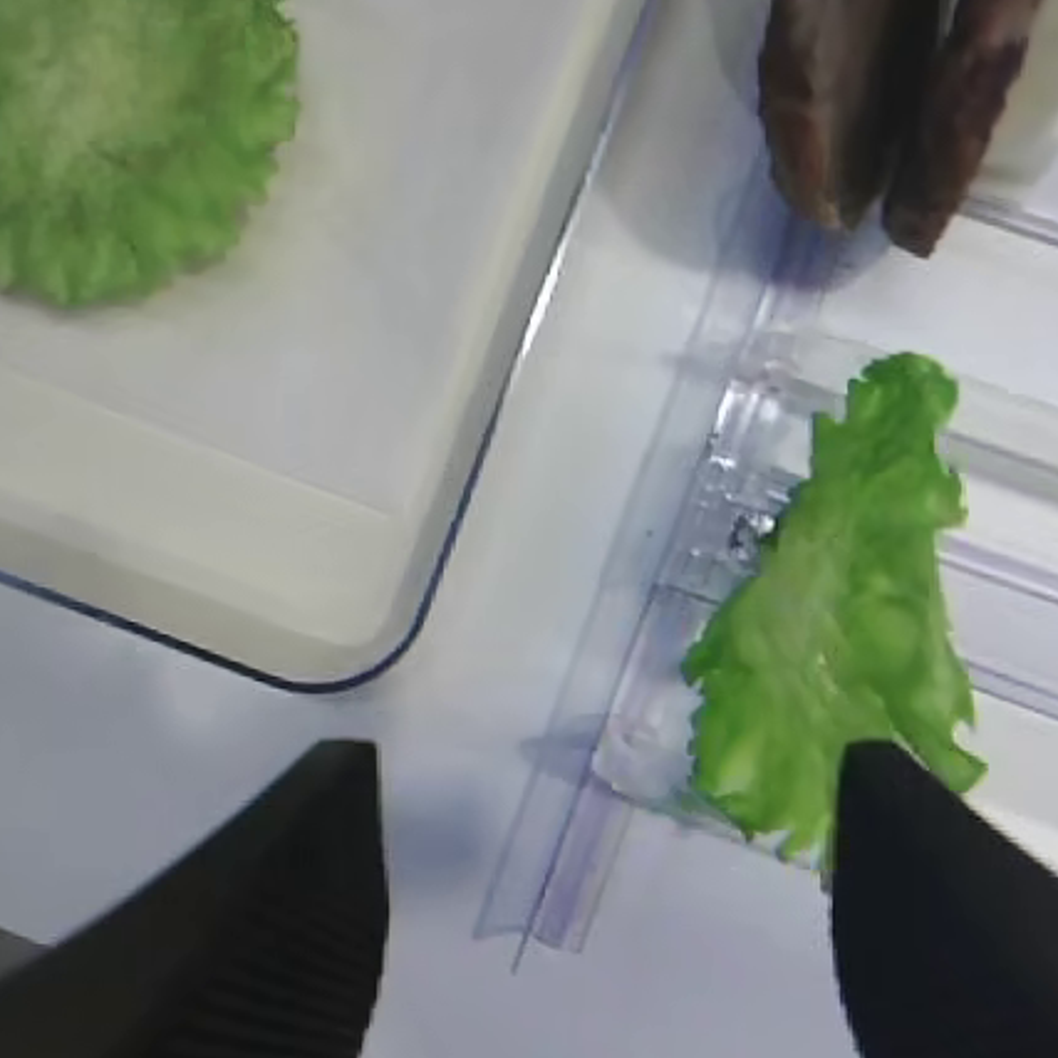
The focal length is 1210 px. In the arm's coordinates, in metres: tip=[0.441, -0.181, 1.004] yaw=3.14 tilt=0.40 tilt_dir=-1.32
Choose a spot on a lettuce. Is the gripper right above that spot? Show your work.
Lettuce: at (75, 147)
Spot straight below the gripper: (687, 662)
Error right in the image ≈ -0.157 m
Error up in the image ≈ 0.131 m
Image right, in the arm's axes = (cos(yaw), sin(yaw)) = (cos(3.14), sin(3.14)) = (-1.000, 0.002)
Image up, in the arm's axes = (-sin(yaw), cos(yaw)) = (-0.002, -1.000)
Move = error right × image right + error up × image up = -0.157 × (-1.000, 0.002) + 0.131 × (-0.002, -1.000) = (0.157, -0.131) m
Goal = tip + move = (0.441, -0.181) + (0.157, -0.131) = (0.598, -0.312) m
Length of the move = √(0.157² + (-0.131)²) = 0.204 m
Lined up (within 0.02 m)? 0.204 ≥ 0.02, so no
